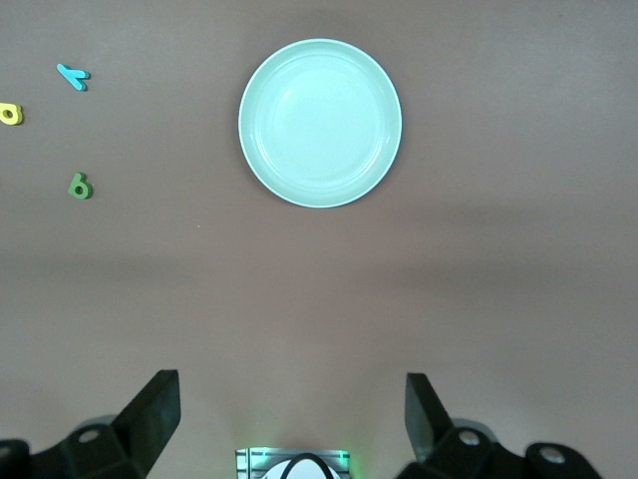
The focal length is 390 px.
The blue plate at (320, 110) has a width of 0.20 metres.
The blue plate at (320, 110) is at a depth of 0.48 metres.
